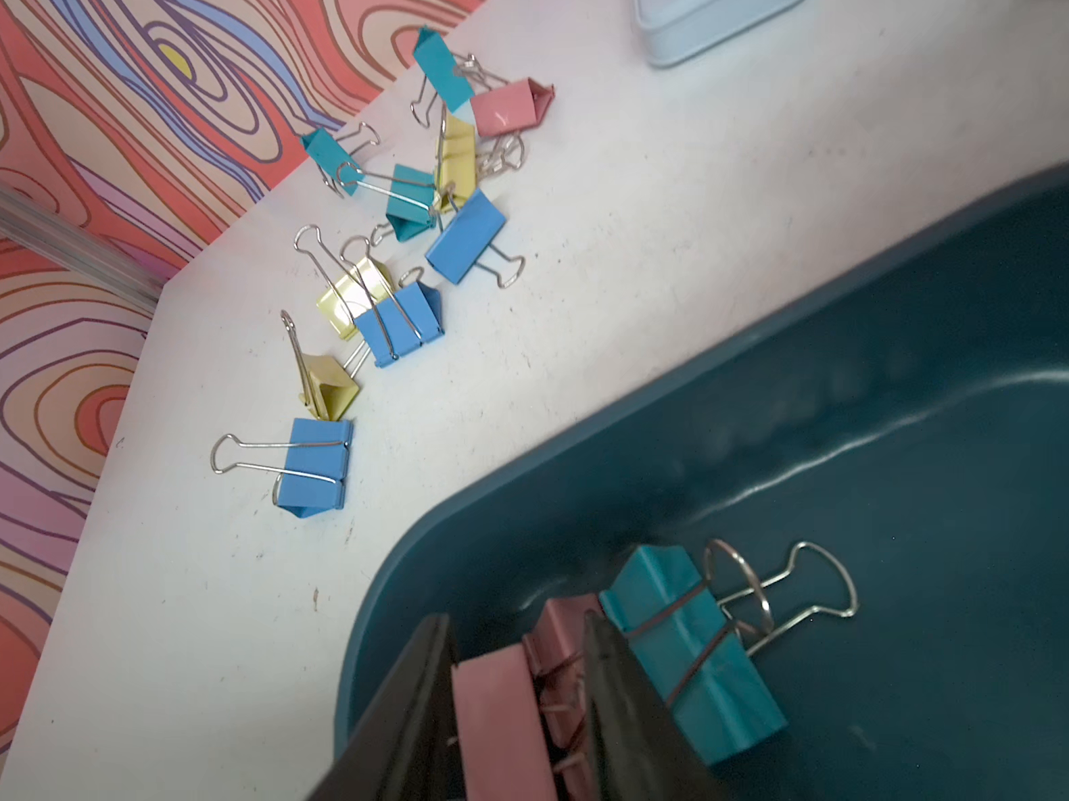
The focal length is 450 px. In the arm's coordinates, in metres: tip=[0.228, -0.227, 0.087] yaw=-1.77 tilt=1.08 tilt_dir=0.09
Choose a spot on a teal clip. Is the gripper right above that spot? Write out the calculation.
Teal clip: at (690, 650)
Spot straight below the gripper: (623, 658)
Gap right in the image ≈ 0.026 m
Gap up in the image ≈ 0.001 m
Image right, in the arm's axes = (cos(yaw), sin(yaw)) = (cos(-1.77), sin(-1.77)) = (-0.198, -0.980)
Image up, in the arm's axes = (-sin(yaw), cos(yaw)) = (0.980, -0.198)
Move = gap right · image right + gap up · image up = 0.026 · (-0.198, -0.980) + 0.001 · (0.980, -0.198) = (-0.004, -0.026) m
Goal = tip + move = (0.228, -0.227) + (-0.004, -0.026) = (0.224, -0.253) m
Distance to move = √((-0.004)² + (-0.026)²) = 0.026 m
Lined up (within 0.02 m)? 0.026 ≥ 0.02, so no
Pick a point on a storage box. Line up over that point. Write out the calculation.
Storage box: at (775, 384)
Spot straight below the gripper: (623, 658)
Gap right in the image ≈ 0.064 m
Gap up in the image ≈ 0.057 m
Image right, in the arm's axes = (cos(yaw), sin(yaw)) = (cos(-1.77), sin(-1.77)) = (-0.198, -0.980)
Image up, in the arm's axes = (-sin(yaw), cos(yaw)) = (0.980, -0.198)
Move = gap right · image right + gap up · image up = 0.064 · (-0.198, -0.980) + 0.057 · (0.980, -0.198) = (0.043, -0.074) m
Goal = tip + move = (0.228, -0.227) + (0.043, -0.074) = (0.271, -0.301) m
Distance to move = √(0.043² + (-0.074)²) = 0.086 m
Lined up before the move (within 0.02 m)? 0.086 ≥ 0.02, so no
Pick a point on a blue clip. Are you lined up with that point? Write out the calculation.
Blue clip: at (314, 462)
Spot straight below the gripper: (623, 658)
Gap right in the image ≈ -0.166 m
Gap up in the image ≈ 0.096 m
Image right, in the arm's axes = (cos(yaw), sin(yaw)) = (cos(-1.77), sin(-1.77)) = (-0.198, -0.980)
Image up, in the arm's axes = (-sin(yaw), cos(yaw)) = (0.980, -0.198)
Move = gap right · image right + gap up · image up = -0.166 · (-0.198, -0.980) + 0.096 · (0.980, -0.198) = (0.127, 0.144) m
Goal = tip + move = (0.228, -0.227) + (0.127, 0.144) = (0.355, -0.083) m
Distance to move = √(0.127² + 0.144²) = 0.192 m
Lined up (within 0.02 m)? 0.192 ≥ 0.02, so no
